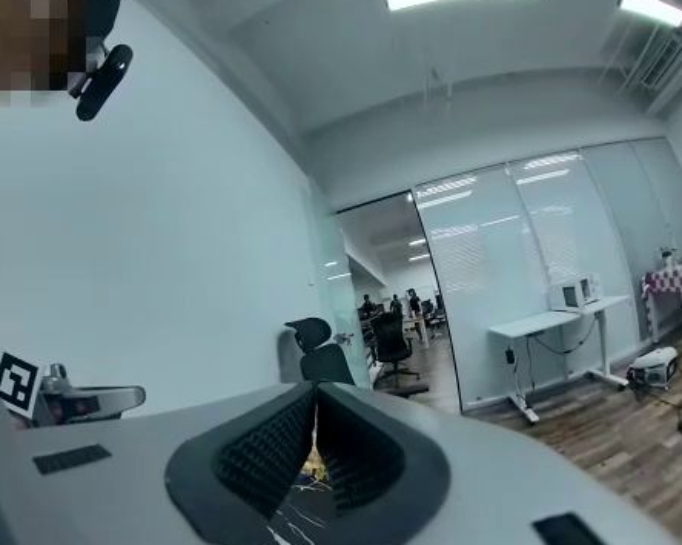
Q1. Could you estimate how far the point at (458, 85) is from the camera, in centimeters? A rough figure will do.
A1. 219cm

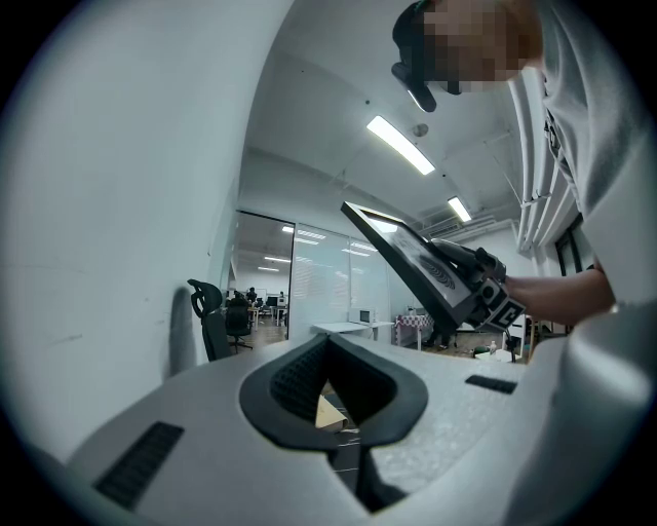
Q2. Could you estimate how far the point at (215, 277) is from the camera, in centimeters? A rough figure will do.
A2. 129cm

